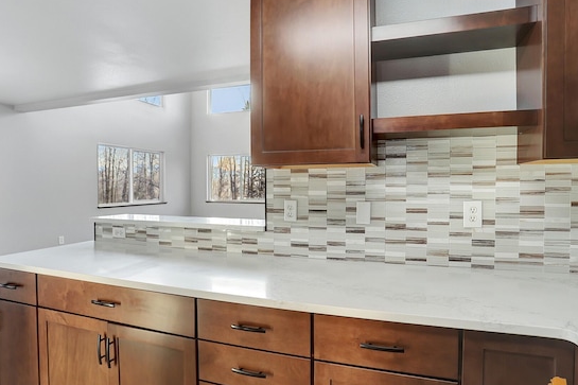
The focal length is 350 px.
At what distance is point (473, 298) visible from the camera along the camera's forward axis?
1174 millimetres

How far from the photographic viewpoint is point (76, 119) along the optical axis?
5.78 metres

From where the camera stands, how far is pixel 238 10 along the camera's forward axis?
235 cm

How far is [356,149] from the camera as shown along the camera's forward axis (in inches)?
53.8

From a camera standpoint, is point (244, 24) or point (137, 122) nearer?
point (244, 24)

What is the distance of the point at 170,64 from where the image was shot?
133 inches

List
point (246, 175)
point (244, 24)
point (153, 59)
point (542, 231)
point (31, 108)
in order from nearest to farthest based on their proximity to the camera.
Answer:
point (542, 231) < point (244, 24) < point (153, 59) < point (31, 108) < point (246, 175)

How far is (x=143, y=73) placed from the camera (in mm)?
3644

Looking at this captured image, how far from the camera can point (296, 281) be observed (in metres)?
1.43

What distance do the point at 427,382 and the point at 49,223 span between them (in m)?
5.98

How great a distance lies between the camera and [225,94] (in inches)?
316

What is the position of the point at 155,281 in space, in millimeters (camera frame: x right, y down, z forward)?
(-545, 363, 1455)

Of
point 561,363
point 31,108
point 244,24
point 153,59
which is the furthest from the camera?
point 31,108

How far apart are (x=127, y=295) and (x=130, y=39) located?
85.0 inches

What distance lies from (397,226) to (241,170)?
21.5 ft

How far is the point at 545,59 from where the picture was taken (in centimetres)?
116

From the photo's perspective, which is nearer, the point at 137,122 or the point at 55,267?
the point at 55,267

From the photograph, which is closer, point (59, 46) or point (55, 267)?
point (55, 267)

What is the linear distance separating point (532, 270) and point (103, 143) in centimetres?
647

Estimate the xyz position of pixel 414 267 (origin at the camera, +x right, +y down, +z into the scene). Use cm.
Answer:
(58, 35, 161)

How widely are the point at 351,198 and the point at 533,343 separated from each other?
0.96 m

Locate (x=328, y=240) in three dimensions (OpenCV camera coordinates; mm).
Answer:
(203, 245, 1804)

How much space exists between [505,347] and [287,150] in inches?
39.6
